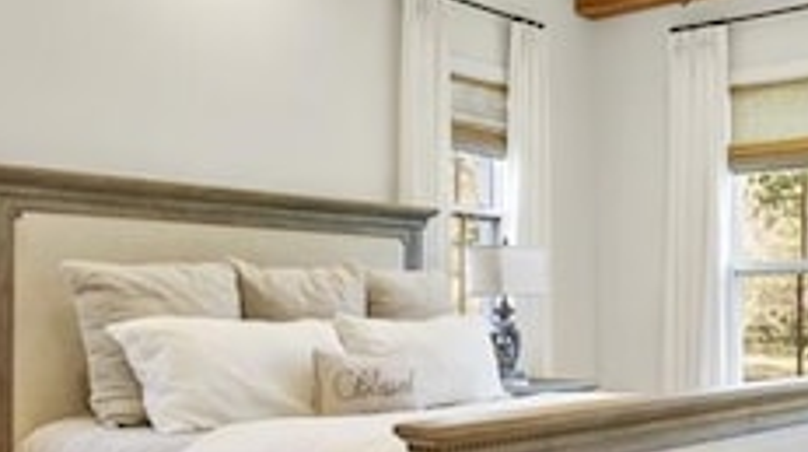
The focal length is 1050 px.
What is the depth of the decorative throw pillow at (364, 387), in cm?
333.0
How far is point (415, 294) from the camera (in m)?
4.387
